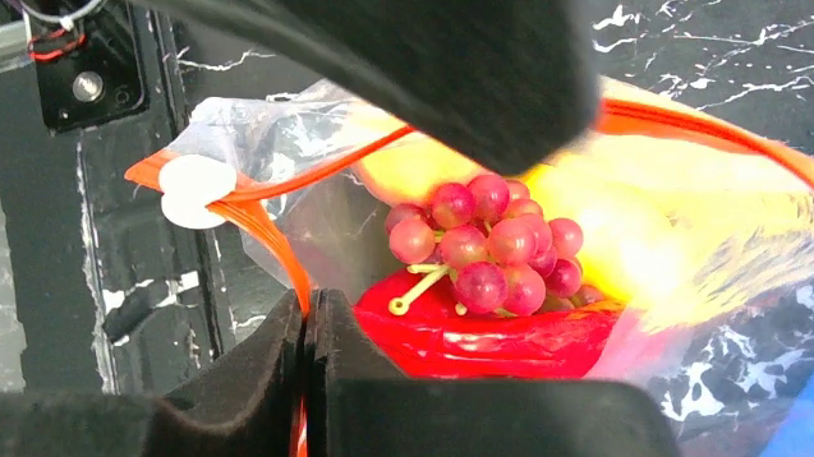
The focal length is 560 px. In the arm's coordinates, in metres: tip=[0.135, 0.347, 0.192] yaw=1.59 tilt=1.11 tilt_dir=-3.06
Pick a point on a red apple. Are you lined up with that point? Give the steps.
Red apple: pixel (493, 338)
Where the gripper would land if lowered vertically: (354, 334)
Offset right in the image ≈ 0.057 m
Offset up in the image ≈ -0.009 m
Image right, in the arm's axes = (cos(yaw), sin(yaw)) = (cos(1.59), sin(1.59)) = (-0.019, 1.000)
Image up, in the arm's axes = (-sin(yaw), cos(yaw)) = (-1.000, -0.019)
Move = offset right × image right + offset up × image up = 0.057 × (-0.019, 1.000) + (-0.009) × (-1.000, -0.019) = (0.008, 0.057) m
Target = tip + move = (0.135, 0.347) + (0.008, 0.057) = (0.143, 0.404) m
Distance to move = √(0.008² + 0.057²) = 0.058 m
Lined up (within 0.02 m)? 0.058 ≥ 0.02, so no
